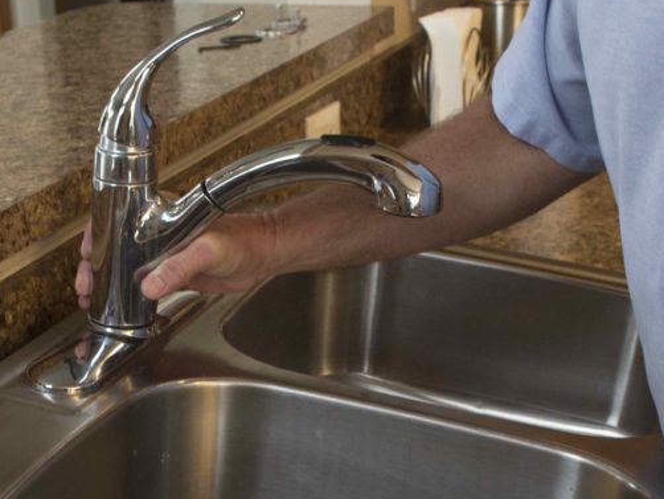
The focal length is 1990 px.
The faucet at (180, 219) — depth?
1.40 metres

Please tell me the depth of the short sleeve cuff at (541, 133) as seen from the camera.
1.54 metres

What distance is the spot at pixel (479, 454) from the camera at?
1.41 metres

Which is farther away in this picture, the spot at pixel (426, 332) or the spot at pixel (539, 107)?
The spot at pixel (426, 332)

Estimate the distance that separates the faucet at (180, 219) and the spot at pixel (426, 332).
0.47 metres

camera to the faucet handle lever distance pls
1.36 metres

